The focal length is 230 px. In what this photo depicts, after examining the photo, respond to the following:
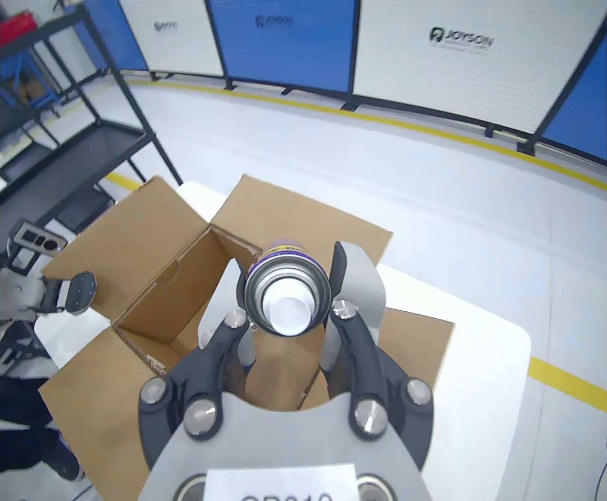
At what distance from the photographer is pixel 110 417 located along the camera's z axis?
0.869 ft

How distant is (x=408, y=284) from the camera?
0.49m

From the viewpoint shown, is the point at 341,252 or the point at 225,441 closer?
the point at 225,441

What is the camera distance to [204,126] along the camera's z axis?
2.20 meters

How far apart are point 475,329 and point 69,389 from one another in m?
0.66

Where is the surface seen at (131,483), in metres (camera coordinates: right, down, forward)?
(-0.174, 0.244, 0.225)

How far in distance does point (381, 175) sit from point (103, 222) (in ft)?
5.36

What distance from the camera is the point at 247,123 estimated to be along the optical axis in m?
2.16

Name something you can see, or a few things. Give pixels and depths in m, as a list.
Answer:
- can (287, 296): 0.089 m
- box (156, 266): 0.371 m

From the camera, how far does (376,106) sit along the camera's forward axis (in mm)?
2056

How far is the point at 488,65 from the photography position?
4.703ft

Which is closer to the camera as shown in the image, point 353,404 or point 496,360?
point 353,404

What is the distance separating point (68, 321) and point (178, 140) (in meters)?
2.08

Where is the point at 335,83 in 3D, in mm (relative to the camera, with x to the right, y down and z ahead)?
(360, -1560, 2067)

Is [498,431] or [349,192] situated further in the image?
[349,192]

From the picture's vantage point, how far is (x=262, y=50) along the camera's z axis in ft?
6.96

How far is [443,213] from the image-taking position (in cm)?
138.4

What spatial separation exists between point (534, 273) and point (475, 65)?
1.47m
